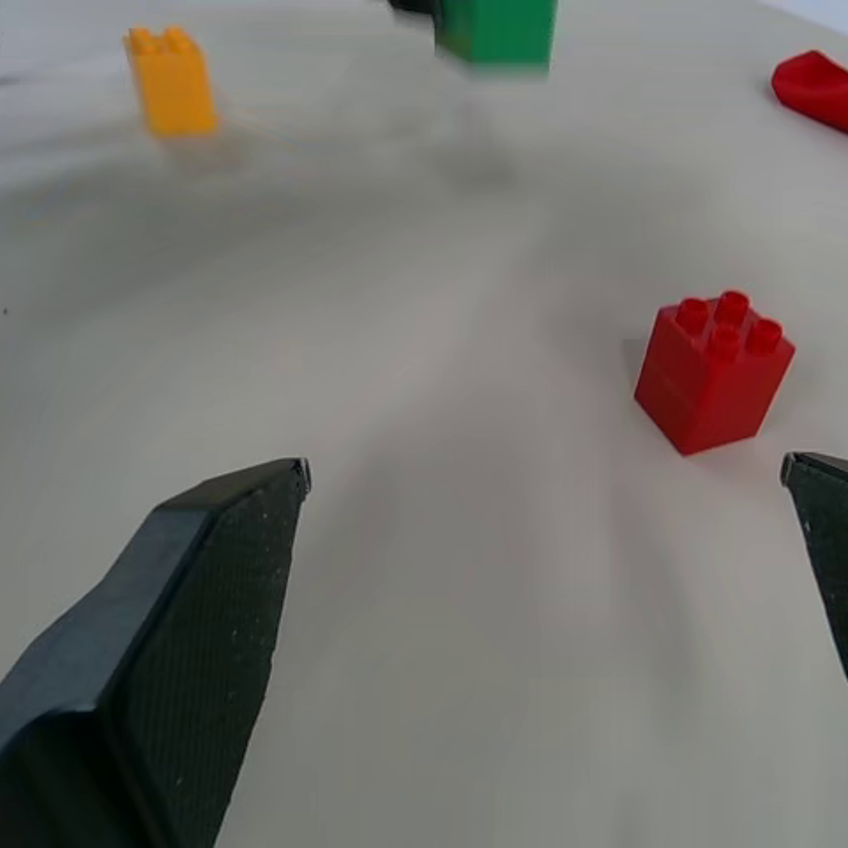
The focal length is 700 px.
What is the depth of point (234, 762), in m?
0.072
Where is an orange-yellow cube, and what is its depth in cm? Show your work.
Position in the image: (168, 69)
Endpoints: (136, 89), (206, 72)
Span in the image = sqrt((206 - 136)**2 + (89 - 72)**2) = 72 px
Physical span ~ 3.2 cm
Distance from the camera = focal length * physical span / span in the image = 700 * 3.2 / 72 = 31.1 cm
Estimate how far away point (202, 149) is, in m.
0.325
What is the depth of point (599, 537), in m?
0.195
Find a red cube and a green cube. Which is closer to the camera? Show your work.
Red cube: at (718, 357), depth ~ 19.6 cm
Green cube: at (499, 34), depth ~ 24.0 cm
Depths: 19.6 < 24.0
Closer to the camera: red cube
